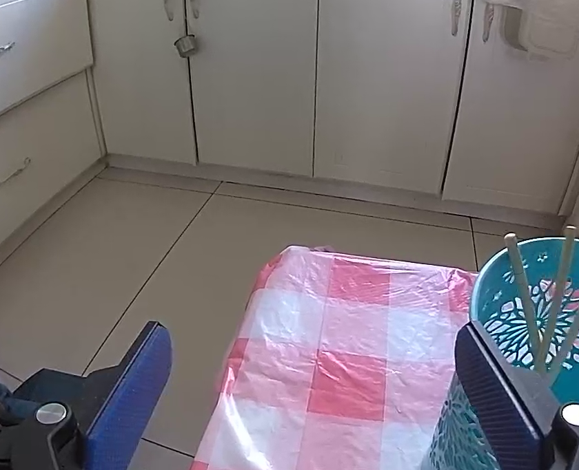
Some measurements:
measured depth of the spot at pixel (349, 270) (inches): 15.4
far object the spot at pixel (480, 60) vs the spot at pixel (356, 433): spot at pixel (480, 60)
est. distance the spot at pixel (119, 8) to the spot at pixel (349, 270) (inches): 42.4
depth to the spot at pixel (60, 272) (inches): 39.5
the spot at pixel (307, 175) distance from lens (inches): 48.1
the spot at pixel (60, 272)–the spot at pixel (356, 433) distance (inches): 38.7
